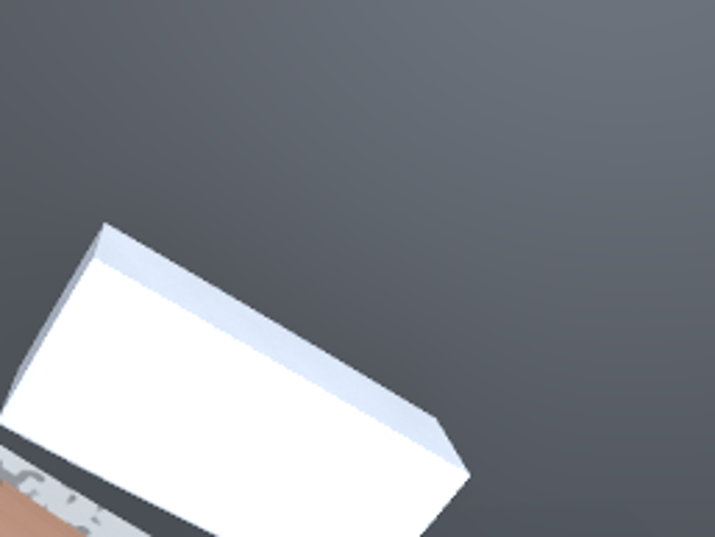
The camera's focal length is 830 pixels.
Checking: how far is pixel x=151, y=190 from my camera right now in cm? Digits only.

15.8

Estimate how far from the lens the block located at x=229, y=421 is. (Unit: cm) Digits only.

14.6

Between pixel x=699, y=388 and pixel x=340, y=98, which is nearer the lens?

pixel x=340, y=98

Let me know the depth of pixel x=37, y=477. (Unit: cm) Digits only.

17.0

